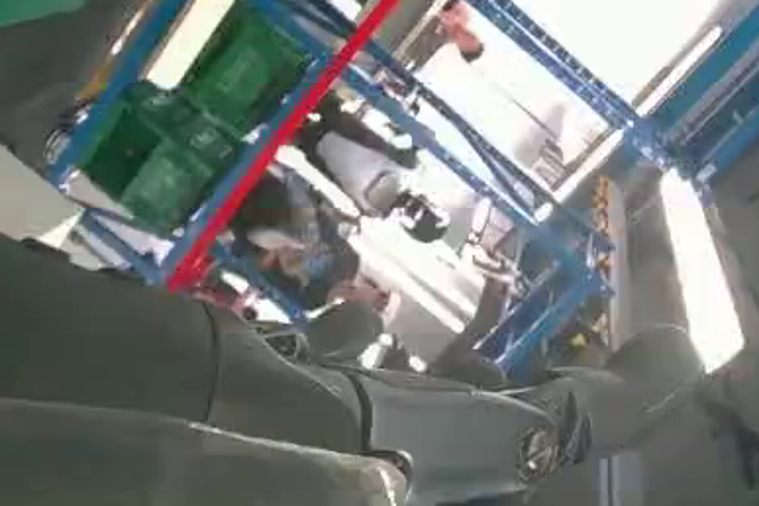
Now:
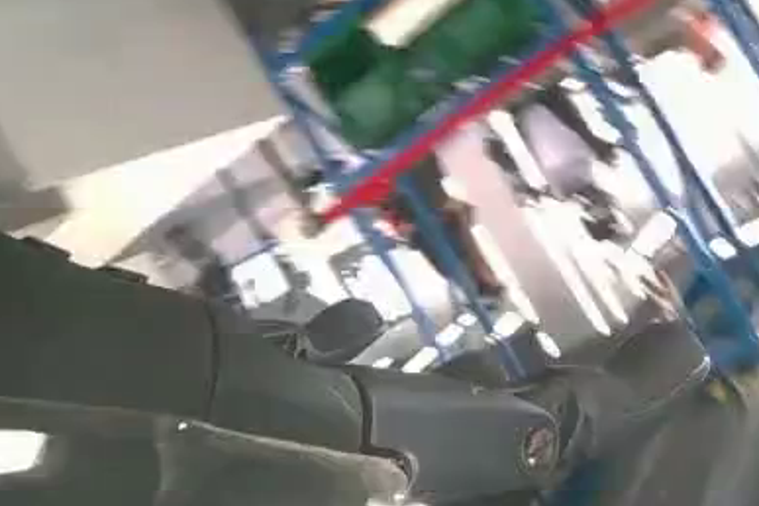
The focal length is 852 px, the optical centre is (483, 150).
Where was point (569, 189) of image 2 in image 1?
[382, 204]
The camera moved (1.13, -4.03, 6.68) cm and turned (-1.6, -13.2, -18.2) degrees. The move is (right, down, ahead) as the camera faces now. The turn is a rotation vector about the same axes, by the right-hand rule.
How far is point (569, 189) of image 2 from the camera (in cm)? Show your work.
In image 1: (382, 204)
Lens distortion: small
With the camera's turn undone = (382, 204) rotated by (1.6, 13.2, 18.2) degrees = (568, 177)
Parallax in y = 177 - 189 = -12 px
Pixels from centre = 177 - 150 = 27 px
Depth = (focal length * move down - pixels from centre * move ahead) / parallax = (852 * (-4.03) - 27 * 6.68) / (-12) = (-3433.56 - 180.36) / (-12) = -3613.92 / (-12) = 301.2 cm
